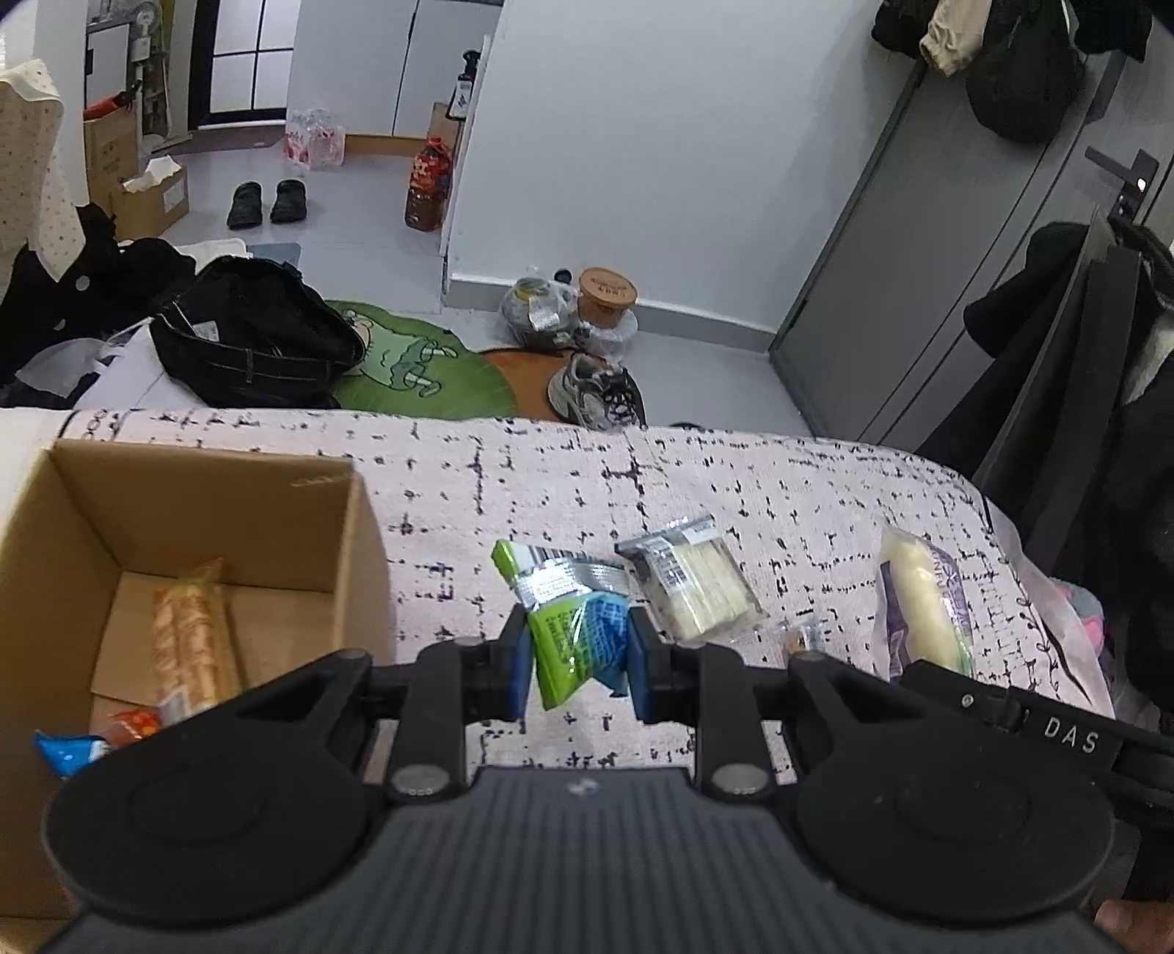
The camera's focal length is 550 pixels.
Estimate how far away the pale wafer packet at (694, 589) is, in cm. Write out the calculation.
Real span ~ 6.8 cm
Endpoints: (662, 530), (720, 636)
Span in the image = sqrt((720 - 662)**2 + (636 - 530)**2) = 121 px
Depth = focal length * real span / span in the image = 550 * 6.8 / 121 = 30.9 cm
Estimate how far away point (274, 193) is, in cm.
147.5
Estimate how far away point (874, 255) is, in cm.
110.7
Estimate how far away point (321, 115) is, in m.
1.583
